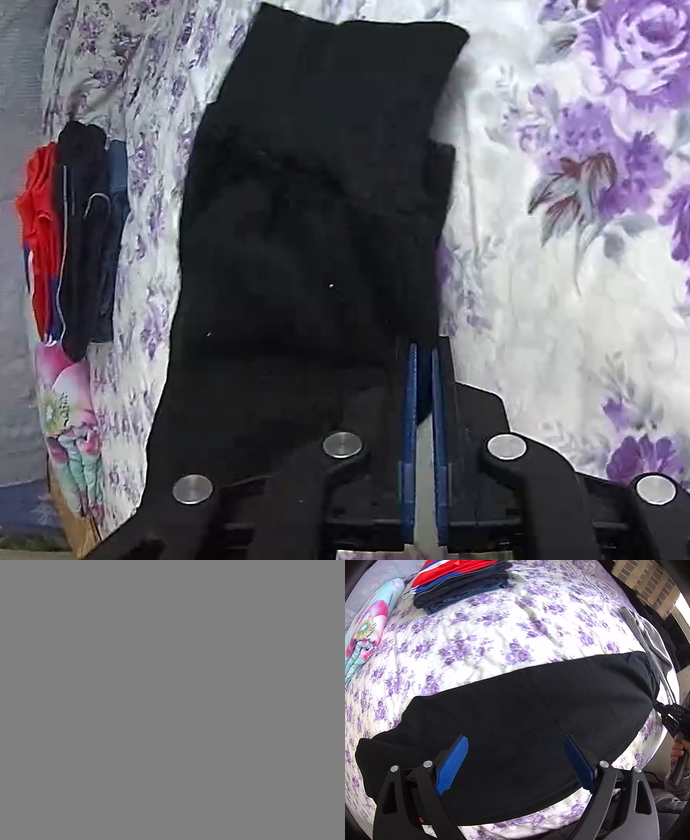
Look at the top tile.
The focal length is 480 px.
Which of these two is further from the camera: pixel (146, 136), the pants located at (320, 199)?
Pixel (146, 136), by depth.

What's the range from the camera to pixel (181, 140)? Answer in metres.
Its depth is about 0.341 m.

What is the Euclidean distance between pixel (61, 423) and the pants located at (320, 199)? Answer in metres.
~0.782 m

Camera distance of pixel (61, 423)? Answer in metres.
That's 0.688 m.

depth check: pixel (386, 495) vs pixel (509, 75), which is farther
Pixel (509, 75), I'd say.

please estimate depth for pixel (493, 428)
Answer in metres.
It's about 0.082 m away.

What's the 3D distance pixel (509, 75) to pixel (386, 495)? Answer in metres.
Roughly 0.088 m in a straight line.

